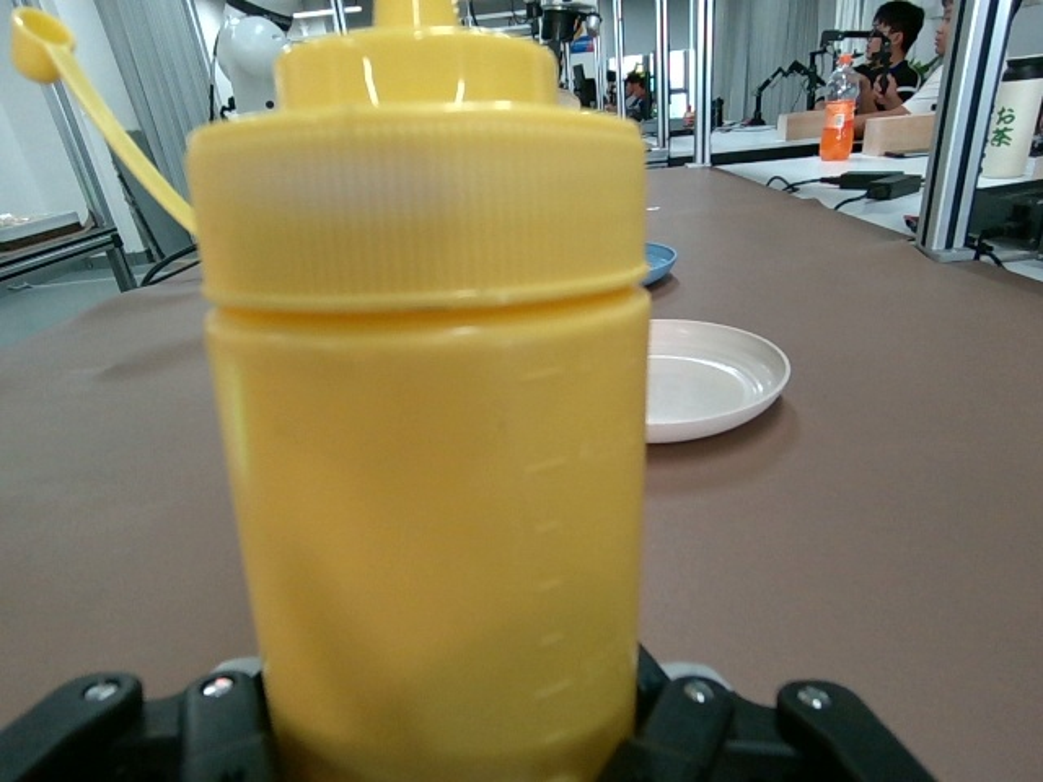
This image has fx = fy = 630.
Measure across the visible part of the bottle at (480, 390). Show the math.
Real span ≈ 5.5 cm
Edge pixels: (217, 401), (644, 384)
Span in pixels = √((644 - 217)² + (401 - 384)²) = 427 px
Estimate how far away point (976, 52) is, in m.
0.688
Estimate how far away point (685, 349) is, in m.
0.528
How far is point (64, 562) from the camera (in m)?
0.360
